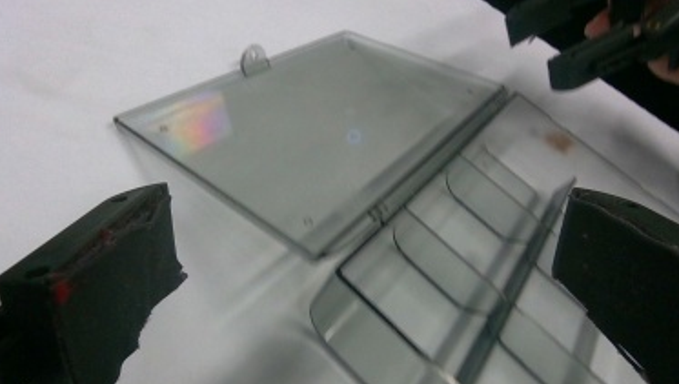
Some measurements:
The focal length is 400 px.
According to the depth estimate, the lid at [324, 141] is 225 millimetres from the camera.
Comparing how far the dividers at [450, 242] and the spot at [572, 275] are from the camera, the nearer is the spot at [572, 275].
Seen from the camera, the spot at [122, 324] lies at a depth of 67 millimetres.
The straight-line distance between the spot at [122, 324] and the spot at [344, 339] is 107 millimetres.
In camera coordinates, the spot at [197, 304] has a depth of 149 millimetres.
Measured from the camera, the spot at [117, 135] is 181 millimetres away.
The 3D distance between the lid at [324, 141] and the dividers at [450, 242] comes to 88 millimetres.
